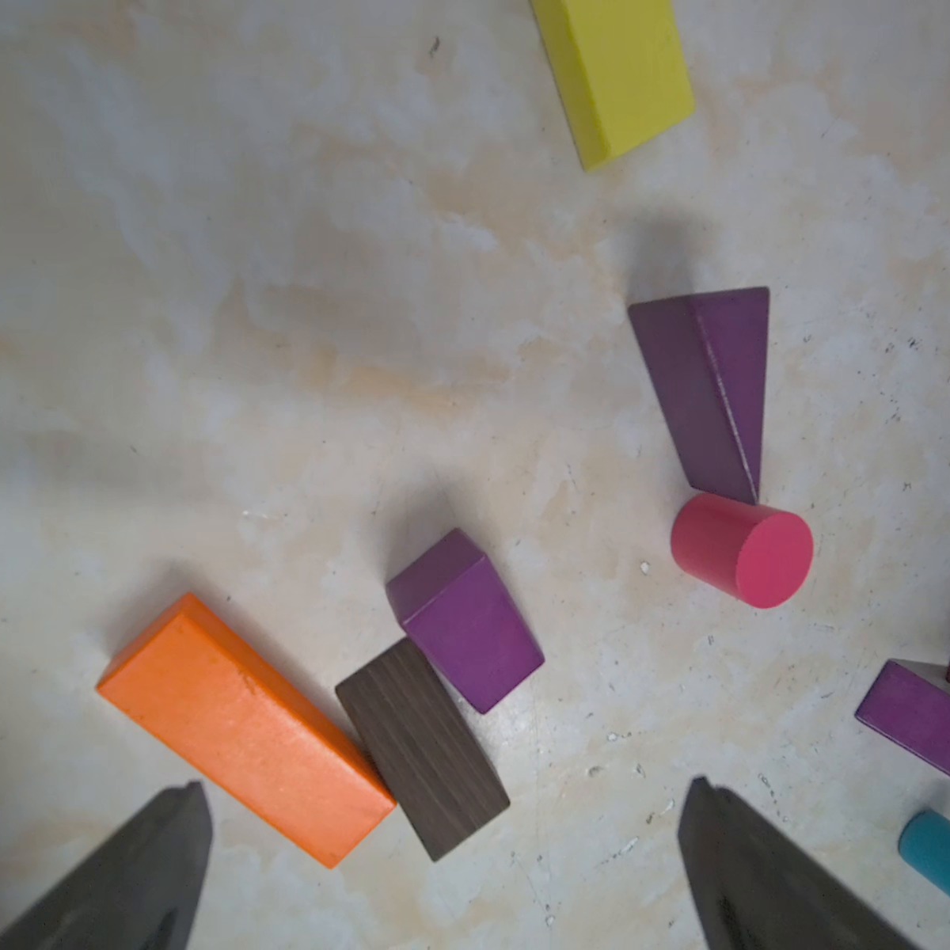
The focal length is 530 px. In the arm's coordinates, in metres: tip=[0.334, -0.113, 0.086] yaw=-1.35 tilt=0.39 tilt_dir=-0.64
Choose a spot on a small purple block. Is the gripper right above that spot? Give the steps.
Small purple block: pixel (450, 602)
Going straight down, the gripper lands at: (358, 621)
Offset right in the image: about 0.022 m
Offset up in the image: about 0.014 m
Image right, in the arm's axes = (cos(yaw), sin(yaw)) = (cos(-1.35), sin(-1.35)) = (0.219, -0.976)
Image up, in the arm's axes = (-sin(yaw), cos(yaw)) = (0.976, 0.219)
Move = offset right * image right + offset up * image up = 0.022 * (0.219, -0.976) + 0.014 * (0.976, 0.219) = (0.018, -0.018) m
New position = tip + move = (0.334, -0.113) + (0.018, -0.018) = (0.352, -0.131) m
Length of the move = sqrt(0.018^2 + (-0.018)^2) = 0.025 m
Lined up (within 0.02 m)? 0.025 >= 0.02, so no
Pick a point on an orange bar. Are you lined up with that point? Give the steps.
Orange bar: pixel (187, 678)
Going straight down, the gripper lands at: (358, 621)
Offset right in the image: about -0.049 m
Offset up in the image: about -0.003 m
Image right, in the arm's axes = (cos(yaw), sin(yaw)) = (cos(-1.35), sin(-1.35)) = (0.219, -0.976)
Image up, in the arm's axes = (-sin(yaw), cos(yaw)) = (0.976, 0.219)
Move = offset right * image right + offset up * image up = -0.049 * (0.219, -0.976) + (-0.003) * (0.976, 0.219) = (-0.014, 0.047) m
New position = tip + move = (0.334, -0.113) + (-0.014, 0.047) = (0.320, -0.066) m
Length of the move = sqrt((-0.014)^2 + 0.047^2) = 0.049 m
Lined up (within 0.02 m)? 0.049 >= 0.02, so no
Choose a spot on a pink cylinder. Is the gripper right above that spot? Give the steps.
Pink cylinder: pixel (741, 545)
Going straight down, the gripper lands at: (358, 621)
Offset right in the image: about 0.111 m
Offset up in the image: about 0.023 m
Image right, in the arm's axes = (cos(yaw), sin(yaw)) = (cos(-1.35), sin(-1.35)) = (0.219, -0.976)
Image up, in the arm's axes = (-sin(yaw), cos(yaw)) = (0.976, 0.219)
Move = offset right * image right + offset up * image up = 0.111 * (0.219, -0.976) + 0.023 * (0.976, 0.219) = (0.047, -0.103) m
New position = tip + move = (0.334, -0.113) + (0.047, -0.103) = (0.381, -0.216) m
Length of the move = sqrt(0.047^2 + (-0.103)^2) = 0.113 m
Lined up (within 0.02 m)? 0.113 >= 0.02, so no
